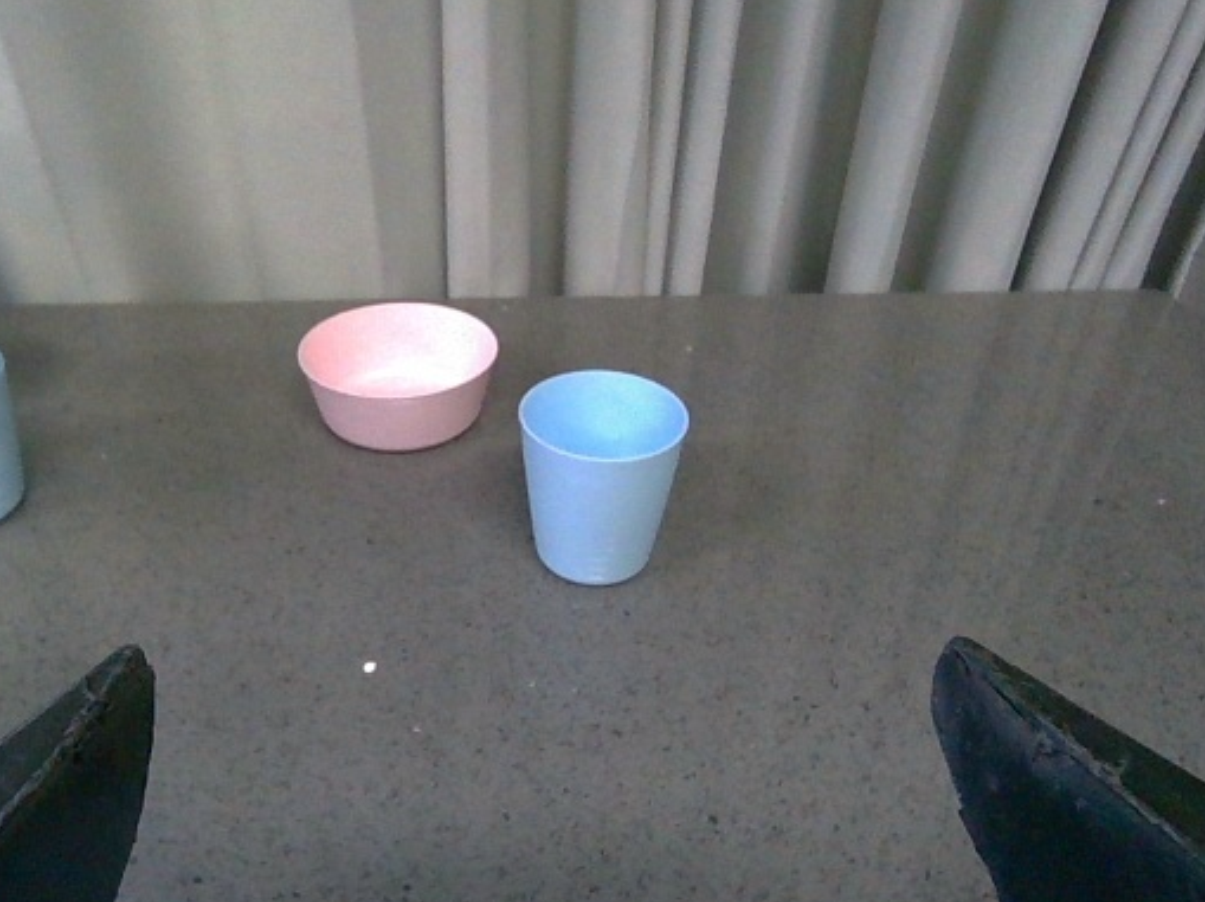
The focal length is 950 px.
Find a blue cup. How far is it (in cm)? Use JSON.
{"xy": [600, 432], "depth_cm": 47.3}
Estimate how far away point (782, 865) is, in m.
0.331
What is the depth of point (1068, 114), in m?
0.660
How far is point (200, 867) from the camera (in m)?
0.333
